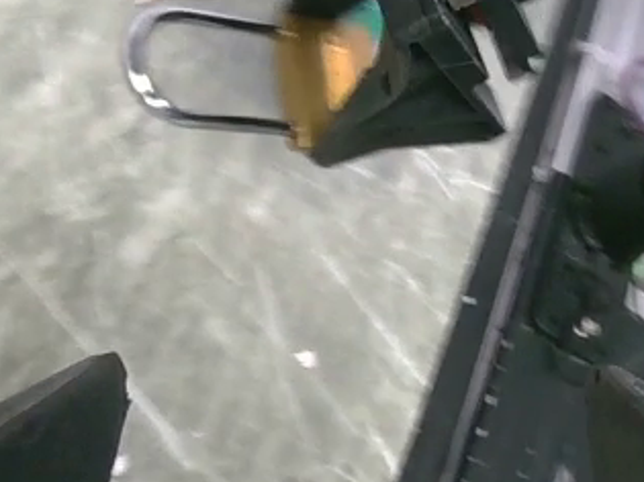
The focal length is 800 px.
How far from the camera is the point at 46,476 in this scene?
0.384ft

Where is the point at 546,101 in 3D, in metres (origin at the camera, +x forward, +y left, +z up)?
(0.560, -0.159, 0.099)

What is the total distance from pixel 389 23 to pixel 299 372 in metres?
0.223

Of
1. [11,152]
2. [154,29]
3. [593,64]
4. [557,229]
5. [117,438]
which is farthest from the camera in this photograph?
[593,64]

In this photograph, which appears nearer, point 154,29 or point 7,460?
point 7,460

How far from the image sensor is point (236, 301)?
40.6cm

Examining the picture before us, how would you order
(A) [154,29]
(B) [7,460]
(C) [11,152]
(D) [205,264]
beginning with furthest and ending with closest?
(A) [154,29], (D) [205,264], (C) [11,152], (B) [7,460]

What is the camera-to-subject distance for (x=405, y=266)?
459 millimetres

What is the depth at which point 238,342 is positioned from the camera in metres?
0.399

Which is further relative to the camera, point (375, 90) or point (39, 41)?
point (39, 41)

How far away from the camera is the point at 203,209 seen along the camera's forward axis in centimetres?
41.2

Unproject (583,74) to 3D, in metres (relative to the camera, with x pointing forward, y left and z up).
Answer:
(0.580, -0.192, 0.122)

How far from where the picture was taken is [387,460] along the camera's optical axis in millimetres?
416

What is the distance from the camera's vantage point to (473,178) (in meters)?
0.502

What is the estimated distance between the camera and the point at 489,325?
0.480 metres

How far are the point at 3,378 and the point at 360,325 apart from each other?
179mm

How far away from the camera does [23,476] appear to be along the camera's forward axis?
110mm

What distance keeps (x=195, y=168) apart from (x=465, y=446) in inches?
8.36

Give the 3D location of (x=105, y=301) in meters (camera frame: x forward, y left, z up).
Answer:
(0.376, 0.099, -0.028)

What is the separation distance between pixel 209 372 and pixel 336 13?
17.6 cm

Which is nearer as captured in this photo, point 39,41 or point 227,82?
point 39,41

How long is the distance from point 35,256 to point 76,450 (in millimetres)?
257

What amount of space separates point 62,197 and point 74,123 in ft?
0.125
